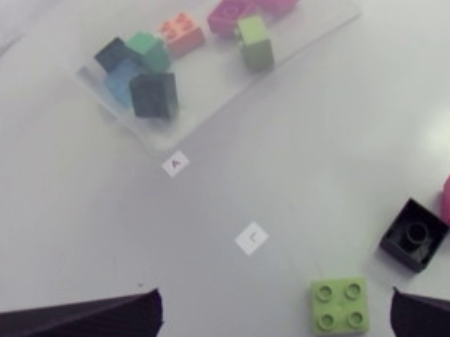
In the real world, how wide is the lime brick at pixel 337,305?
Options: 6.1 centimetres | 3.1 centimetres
3.1 centimetres
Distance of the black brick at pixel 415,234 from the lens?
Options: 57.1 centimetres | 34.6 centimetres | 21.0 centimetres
21.0 centimetres
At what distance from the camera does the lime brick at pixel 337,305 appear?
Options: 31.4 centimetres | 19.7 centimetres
19.7 centimetres
